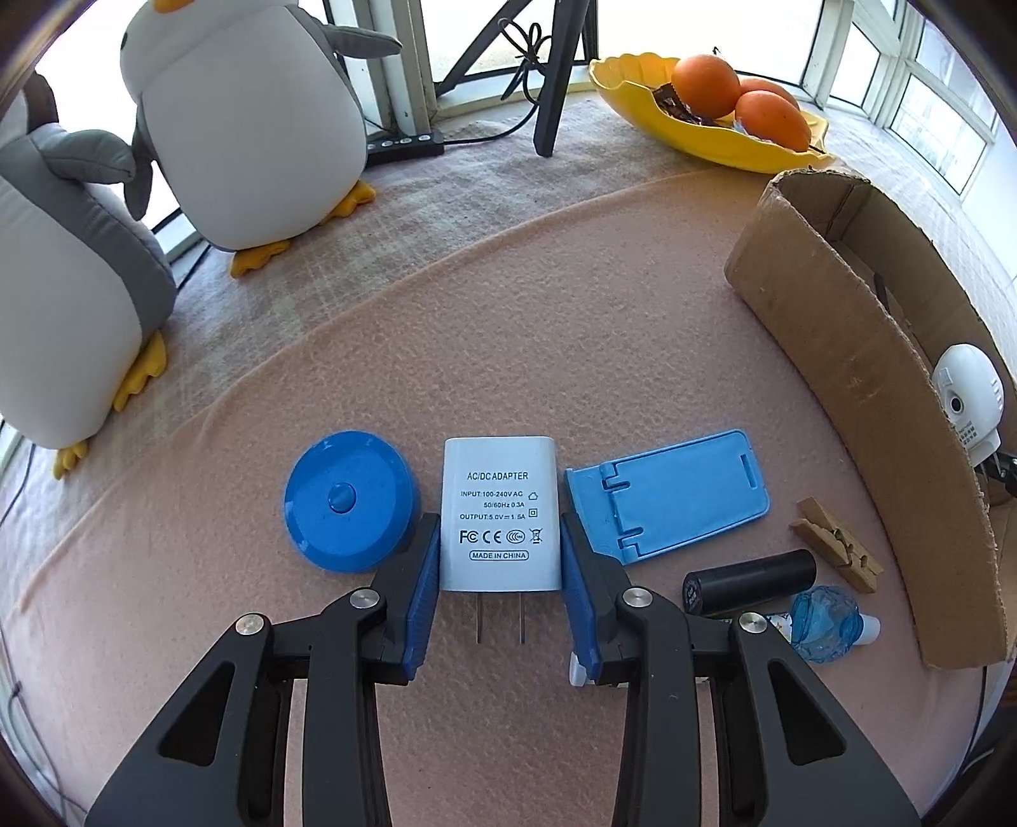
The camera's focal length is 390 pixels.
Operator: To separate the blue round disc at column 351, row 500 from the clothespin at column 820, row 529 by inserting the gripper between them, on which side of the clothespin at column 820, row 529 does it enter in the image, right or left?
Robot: Left
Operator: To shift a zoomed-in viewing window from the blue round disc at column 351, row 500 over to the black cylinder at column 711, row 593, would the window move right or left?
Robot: Right
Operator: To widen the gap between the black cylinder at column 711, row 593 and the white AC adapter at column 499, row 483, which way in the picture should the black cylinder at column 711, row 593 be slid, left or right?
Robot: Right
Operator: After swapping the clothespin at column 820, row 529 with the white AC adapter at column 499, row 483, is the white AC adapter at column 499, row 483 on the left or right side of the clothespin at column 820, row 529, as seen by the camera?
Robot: Right
